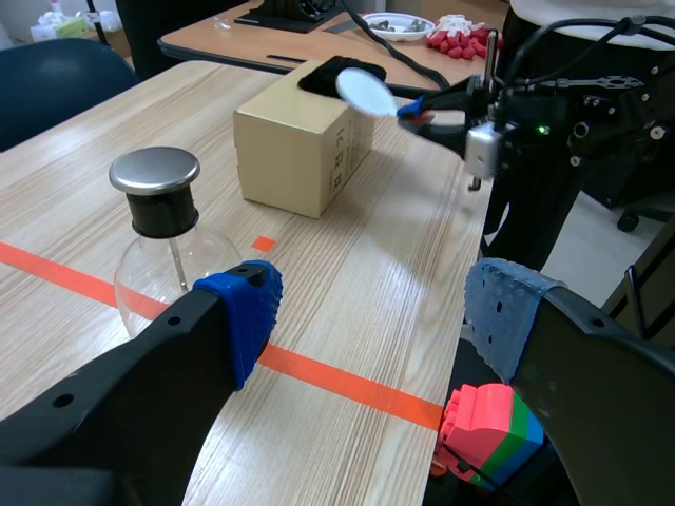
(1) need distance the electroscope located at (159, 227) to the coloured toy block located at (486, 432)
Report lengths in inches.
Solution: 9.2 in.
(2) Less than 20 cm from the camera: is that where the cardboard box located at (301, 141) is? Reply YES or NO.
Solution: NO.
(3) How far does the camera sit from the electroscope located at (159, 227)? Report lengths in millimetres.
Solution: 248 mm.
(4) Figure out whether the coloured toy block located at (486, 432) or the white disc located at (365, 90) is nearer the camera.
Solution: The coloured toy block.
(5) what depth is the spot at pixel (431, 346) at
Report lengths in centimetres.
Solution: 34.3 cm.
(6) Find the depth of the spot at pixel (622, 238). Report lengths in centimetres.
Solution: 163.2 cm.
